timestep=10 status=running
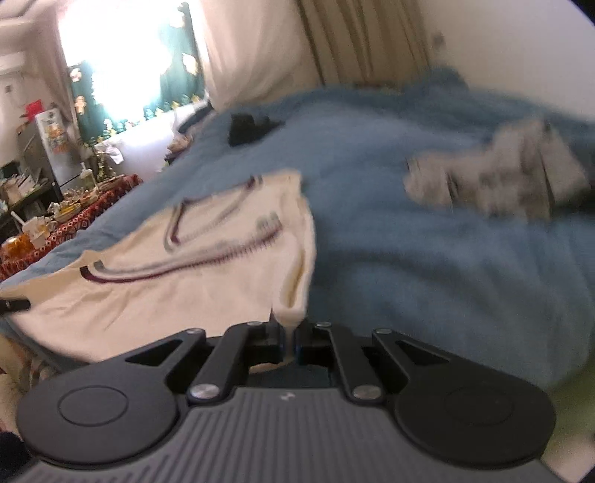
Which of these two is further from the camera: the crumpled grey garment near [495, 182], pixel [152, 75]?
Pixel [152, 75]
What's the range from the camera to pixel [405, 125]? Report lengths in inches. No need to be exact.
Approximately 20in
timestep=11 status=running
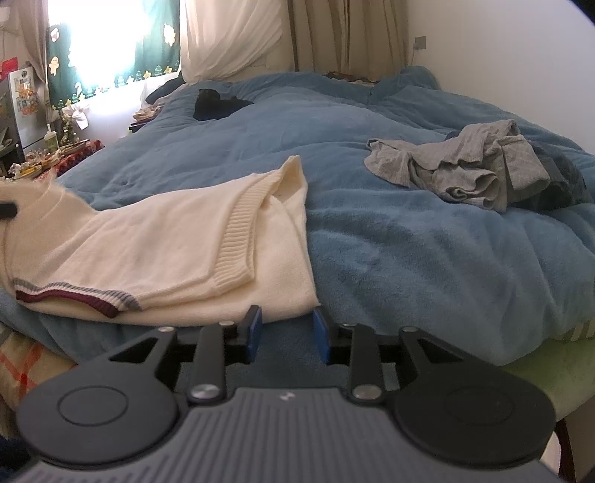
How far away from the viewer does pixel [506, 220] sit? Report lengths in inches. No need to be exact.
Approximately 8in
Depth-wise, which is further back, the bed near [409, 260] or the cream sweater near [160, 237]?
The cream sweater
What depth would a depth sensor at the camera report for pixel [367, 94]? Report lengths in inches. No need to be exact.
Approximately 54in
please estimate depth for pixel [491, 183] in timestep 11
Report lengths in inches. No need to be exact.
Approximately 9in
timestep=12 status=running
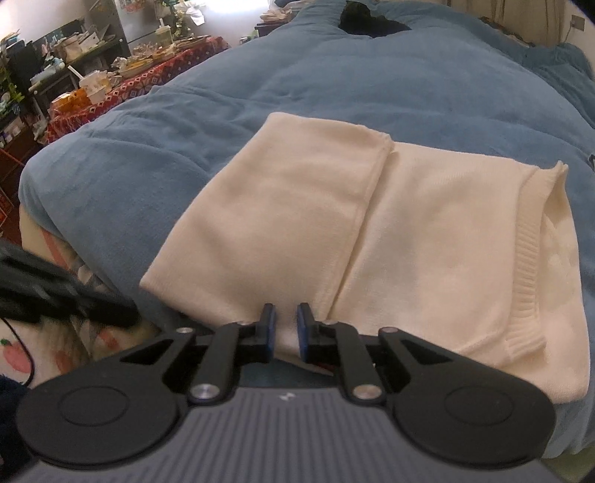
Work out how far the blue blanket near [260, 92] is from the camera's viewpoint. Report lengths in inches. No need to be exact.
Approximately 16in
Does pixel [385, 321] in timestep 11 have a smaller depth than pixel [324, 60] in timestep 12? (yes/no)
Yes
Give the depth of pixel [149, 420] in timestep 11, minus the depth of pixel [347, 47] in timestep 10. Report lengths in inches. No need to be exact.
-54in
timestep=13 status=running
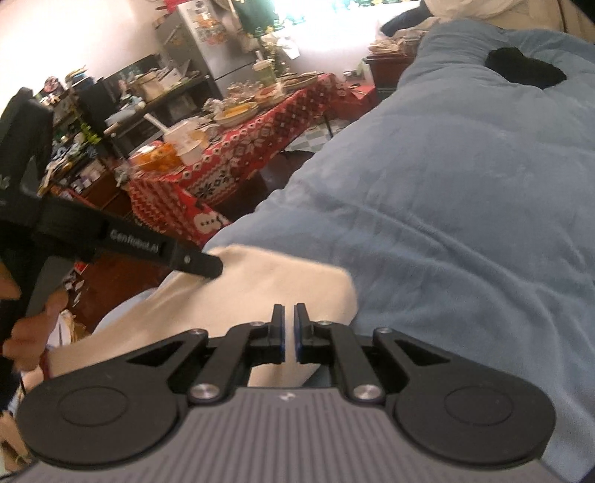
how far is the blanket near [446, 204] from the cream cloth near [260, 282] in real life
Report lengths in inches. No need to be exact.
Approximately 7in
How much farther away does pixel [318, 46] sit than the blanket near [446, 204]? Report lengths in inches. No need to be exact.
Approximately 56in
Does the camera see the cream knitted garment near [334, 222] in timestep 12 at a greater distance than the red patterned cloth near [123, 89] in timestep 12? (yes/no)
No
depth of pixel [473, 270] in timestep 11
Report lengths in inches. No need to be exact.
Approximately 7in
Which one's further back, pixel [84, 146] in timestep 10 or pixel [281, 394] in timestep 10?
Pixel [84, 146] in timestep 10
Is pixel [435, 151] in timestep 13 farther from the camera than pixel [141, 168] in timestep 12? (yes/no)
Yes
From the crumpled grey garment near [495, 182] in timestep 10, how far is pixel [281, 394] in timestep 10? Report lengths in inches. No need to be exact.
Approximately 12in
